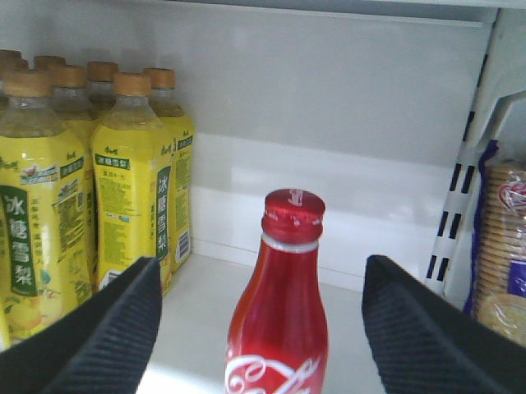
axial distance tip to the cap at pixel column 292, row 217 ... 56 mm
end effector lateral offset to the cap at pixel column 292, row 217 ... 14 mm right
